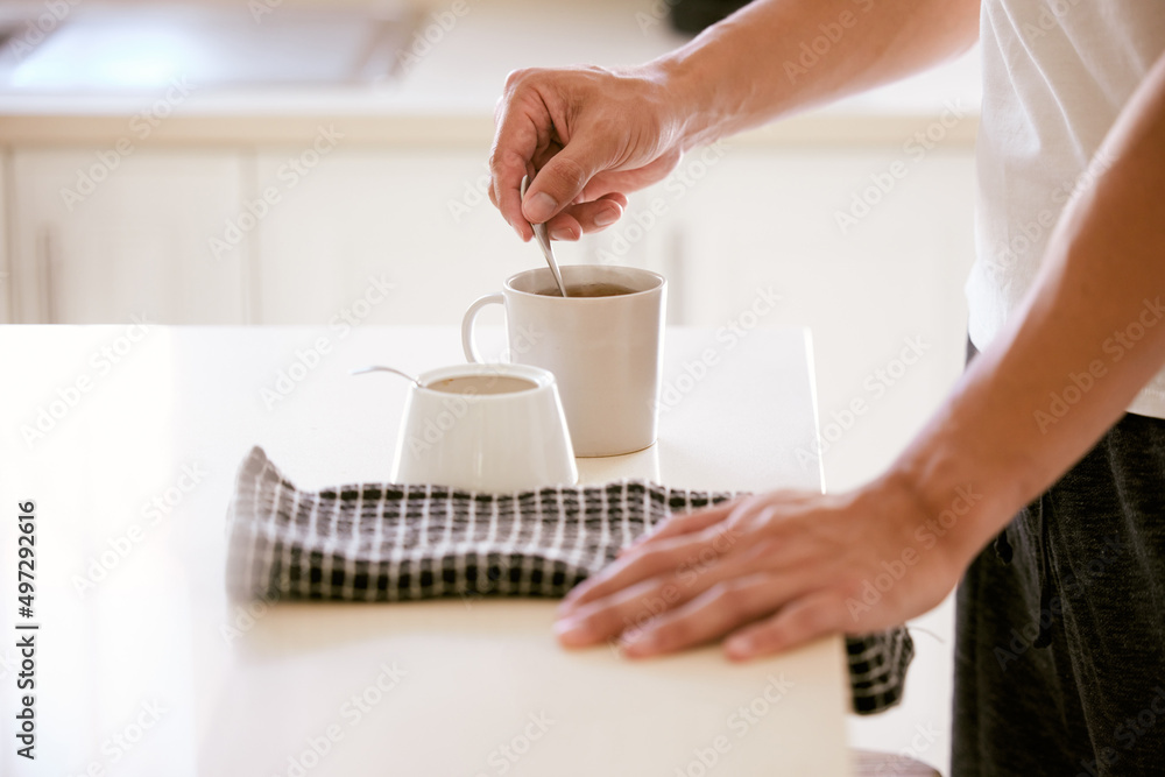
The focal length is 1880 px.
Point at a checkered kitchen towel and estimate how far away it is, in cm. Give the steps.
Location: (470, 550)
Endpoints: (232, 513), (908, 634)
Apparent span = sqrt((908 - 232)**2 + (634 - 513)**2) = 687 px
Actual span ~ 30.4 cm
Distance = focal length * actual span / apparent span = 1880 * 30.4 / 687 = 83.2 cm
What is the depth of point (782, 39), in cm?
118.3
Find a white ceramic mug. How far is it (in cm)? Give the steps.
Location: (590, 348)
Endpoints: (524, 272), (655, 437)
Apparent span = sqrt((655 - 524)**2 + (437 - 272)**2) = 211 px
Actual span ~ 11.2 cm
Distance = focal length * actual span / apparent span = 1880 * 11.2 / 211 = 99.8 cm
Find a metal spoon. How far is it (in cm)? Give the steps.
Location: (545, 244)
Endpoints: (522, 177), (564, 296)
Apparent span = sqrt((564 - 522)**2 + (296 - 177)**2) = 126 px
Actual span ~ 7.1 cm
Distance = focal length * actual span / apparent span = 1880 * 7.1 / 126 = 105.9 cm
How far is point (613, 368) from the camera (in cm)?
100.1
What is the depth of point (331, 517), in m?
0.857
